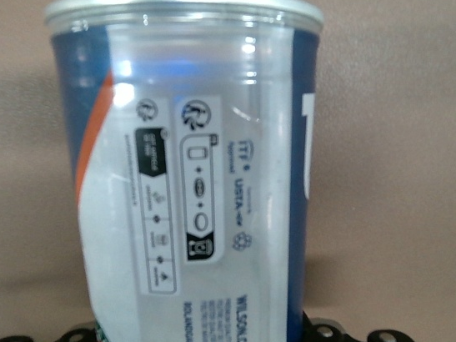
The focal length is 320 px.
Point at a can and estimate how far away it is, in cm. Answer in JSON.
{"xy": [188, 82], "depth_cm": 7.1}
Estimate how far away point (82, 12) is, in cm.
7.0
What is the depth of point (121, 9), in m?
0.068
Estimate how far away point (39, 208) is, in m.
0.152
